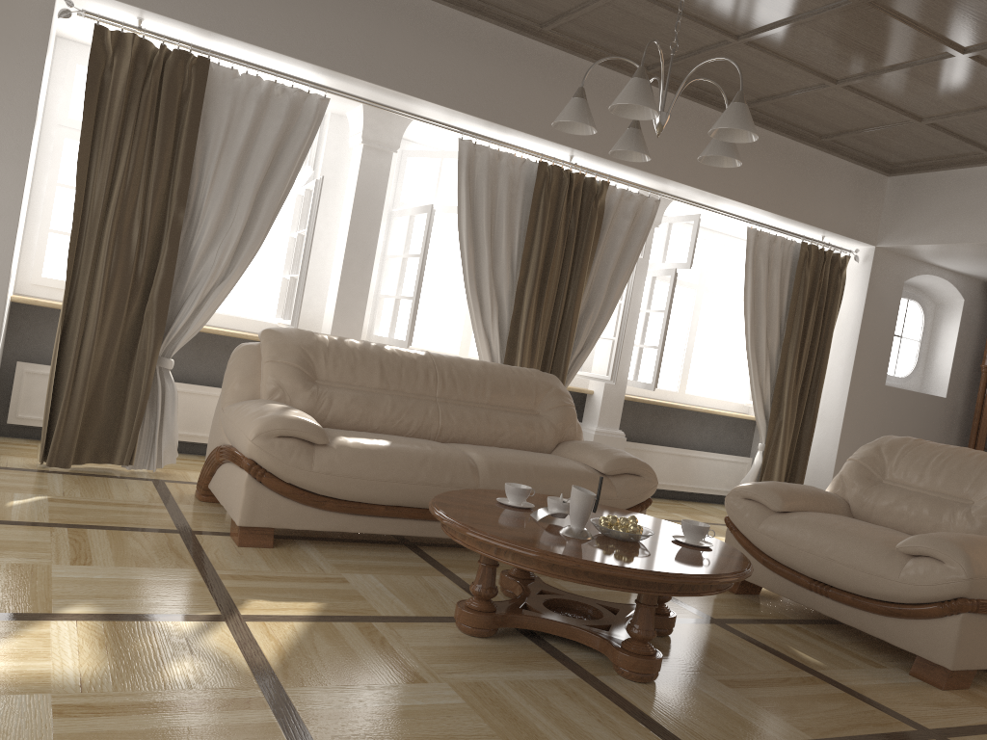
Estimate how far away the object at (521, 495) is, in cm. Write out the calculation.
Edges: (505, 493), (534, 493)
Physical size ≈ 11.1 cm
Size in the image = 534 - 505 = 29 px
Focal length ≈ 850 px
Distance from the camera = focal length * physical size / size in the image = 850 * 11.1 / 29 = 325.3 cm
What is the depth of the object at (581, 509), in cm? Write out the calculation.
Edges: (587, 489), (574, 538)
Physical size ≈ 17.1 cm
Size in the image = sqrt((587 - 574)^2 + (538 - 489)^2) = 51 px
Distance from the camera = focal length * physical size / size in the image = 850 * 17.1 / 51 = 285.0 cm
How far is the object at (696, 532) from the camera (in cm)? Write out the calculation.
Edges: (681, 527), (715, 535)
Physical size ≈ 12.5 cm
Size in the image = sqrt((715 - 681)^2 + (535 - 527)^2) = 35 px
Distance from the camera = focal length * physical size / size in the image = 850 * 12.5 / 35 = 303.6 cm
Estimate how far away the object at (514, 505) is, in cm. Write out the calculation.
Edges: (496, 500), (534, 507)
Physical size ≈ 15.0 cm
Size in the image = sqrt((534 - 496)^2 + (507 - 500)^2) = 39 px
Distance from the camera = focal length * physical size / size in the image = 850 * 15.0 / 39 = 326.9 cm
